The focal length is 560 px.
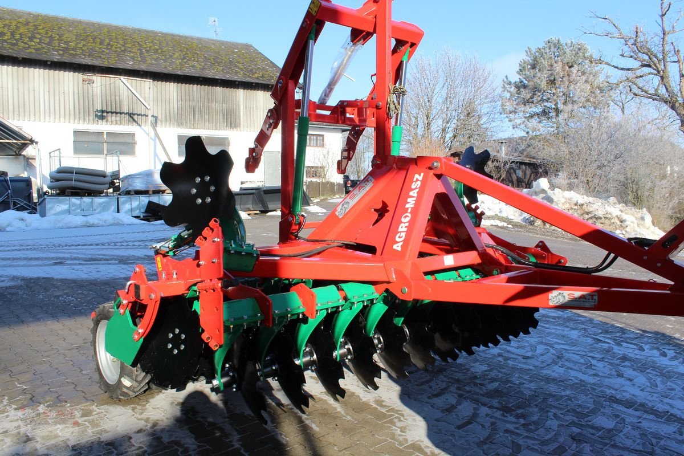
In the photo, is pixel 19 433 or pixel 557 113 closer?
pixel 19 433

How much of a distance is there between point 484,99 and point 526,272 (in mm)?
25103

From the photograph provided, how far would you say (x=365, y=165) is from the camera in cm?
3092

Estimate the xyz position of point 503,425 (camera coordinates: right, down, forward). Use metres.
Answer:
(1.02, 1.25, 3.55)

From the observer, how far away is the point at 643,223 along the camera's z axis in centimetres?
1496

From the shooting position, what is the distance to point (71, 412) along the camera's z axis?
3.64 metres

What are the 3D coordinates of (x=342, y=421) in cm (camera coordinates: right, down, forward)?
(0, 124, 360)

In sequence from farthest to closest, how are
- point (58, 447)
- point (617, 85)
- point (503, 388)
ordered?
point (617, 85), point (503, 388), point (58, 447)

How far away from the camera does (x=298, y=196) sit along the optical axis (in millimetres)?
4246

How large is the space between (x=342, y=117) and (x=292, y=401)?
2482 mm

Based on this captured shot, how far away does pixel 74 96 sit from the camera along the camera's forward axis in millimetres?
20984

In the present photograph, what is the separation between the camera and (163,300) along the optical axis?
3.19 m

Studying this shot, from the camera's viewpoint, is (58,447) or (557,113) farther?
(557,113)

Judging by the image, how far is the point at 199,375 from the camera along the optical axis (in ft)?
10.7

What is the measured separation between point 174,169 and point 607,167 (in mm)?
19281

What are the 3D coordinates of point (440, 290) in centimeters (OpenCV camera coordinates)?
(53, 34, 301)

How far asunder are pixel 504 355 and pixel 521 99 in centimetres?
3369

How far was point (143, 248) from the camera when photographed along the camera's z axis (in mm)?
10609

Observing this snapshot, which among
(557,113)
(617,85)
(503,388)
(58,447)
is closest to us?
(58,447)

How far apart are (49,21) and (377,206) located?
2505 cm

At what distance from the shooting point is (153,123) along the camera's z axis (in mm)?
22406

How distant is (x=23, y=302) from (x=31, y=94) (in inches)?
649

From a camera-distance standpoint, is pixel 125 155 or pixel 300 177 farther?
pixel 125 155
